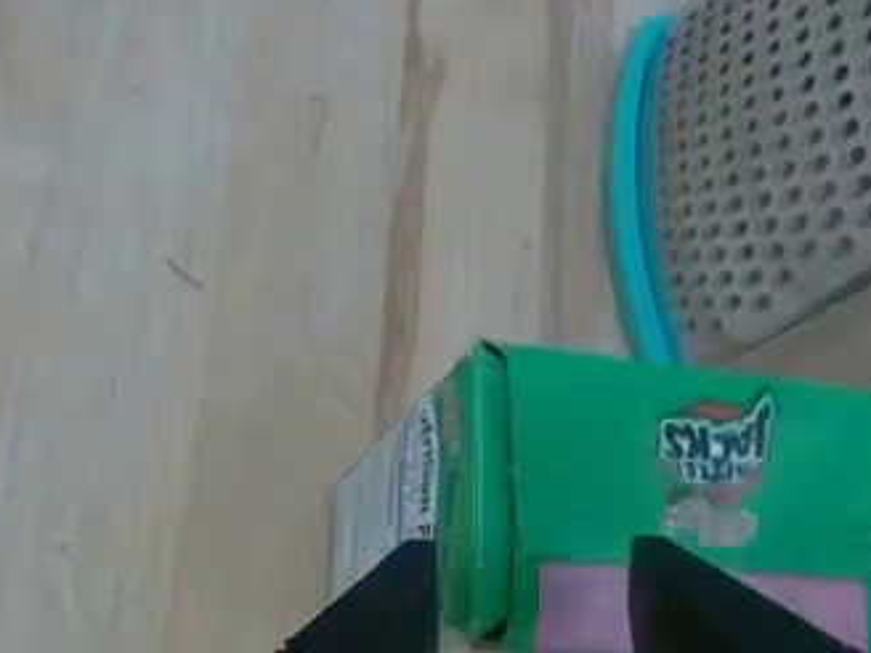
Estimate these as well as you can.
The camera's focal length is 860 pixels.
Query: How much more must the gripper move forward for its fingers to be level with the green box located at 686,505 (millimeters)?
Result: 16 millimeters
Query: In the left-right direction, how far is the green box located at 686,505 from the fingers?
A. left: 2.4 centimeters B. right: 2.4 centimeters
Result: B
